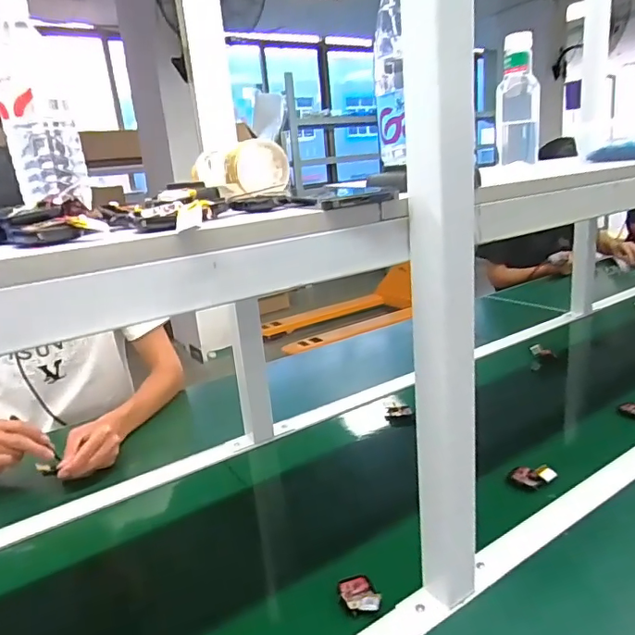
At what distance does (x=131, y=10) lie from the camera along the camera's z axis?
2356mm

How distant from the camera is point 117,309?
0.329 metres

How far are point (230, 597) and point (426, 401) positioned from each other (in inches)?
37.51

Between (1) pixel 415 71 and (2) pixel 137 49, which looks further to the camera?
(2) pixel 137 49

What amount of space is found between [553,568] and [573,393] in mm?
893

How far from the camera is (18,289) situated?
0.302m

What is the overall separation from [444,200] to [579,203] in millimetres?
922

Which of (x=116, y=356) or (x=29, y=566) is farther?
(x=116, y=356)

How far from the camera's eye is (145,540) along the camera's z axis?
3.808ft

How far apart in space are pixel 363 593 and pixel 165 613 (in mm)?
780

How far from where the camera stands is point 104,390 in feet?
3.448

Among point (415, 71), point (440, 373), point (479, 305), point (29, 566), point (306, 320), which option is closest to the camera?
point (415, 71)

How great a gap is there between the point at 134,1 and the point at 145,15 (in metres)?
0.069

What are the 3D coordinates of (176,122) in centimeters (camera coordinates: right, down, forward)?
(-70.9, -97.8, 259.9)

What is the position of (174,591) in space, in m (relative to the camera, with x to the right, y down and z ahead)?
(-0.319, 0.612, 1.155)

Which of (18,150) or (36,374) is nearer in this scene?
(18,150)

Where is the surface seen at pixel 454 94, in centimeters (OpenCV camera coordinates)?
(10.4, -16.9, 39.3)

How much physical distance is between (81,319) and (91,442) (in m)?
0.549

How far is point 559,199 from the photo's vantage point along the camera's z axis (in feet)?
3.964

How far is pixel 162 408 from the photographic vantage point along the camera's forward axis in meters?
1.044

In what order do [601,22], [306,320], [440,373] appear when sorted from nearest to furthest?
[440,373]
[601,22]
[306,320]

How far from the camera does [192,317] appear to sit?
2.876m

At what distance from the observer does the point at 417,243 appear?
44.7 cm
